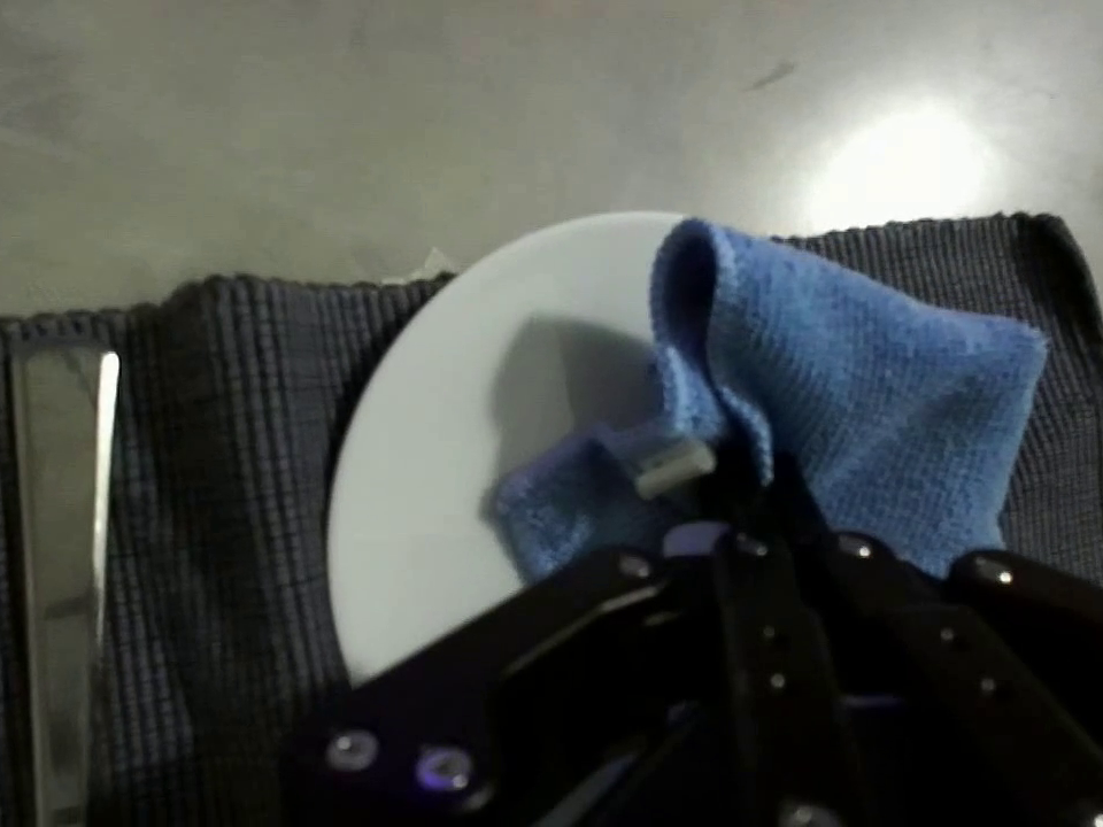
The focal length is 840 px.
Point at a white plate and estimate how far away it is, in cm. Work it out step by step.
Pixel: (514, 365)
Opposite edges: (336, 628), (643, 213)
Size in the image = √((643 − 336)² + (628 − 213)²) = 516 px
Real size ≈ 10.6 cm
Distance = focal length × real size ÷ size in the image = 840 × 10.6 ÷ 516 = 17.3 cm
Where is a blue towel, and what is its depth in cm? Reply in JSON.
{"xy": [851, 377], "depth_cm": 15.6}
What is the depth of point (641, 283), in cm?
18.6
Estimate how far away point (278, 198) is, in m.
0.176
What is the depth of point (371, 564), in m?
0.161
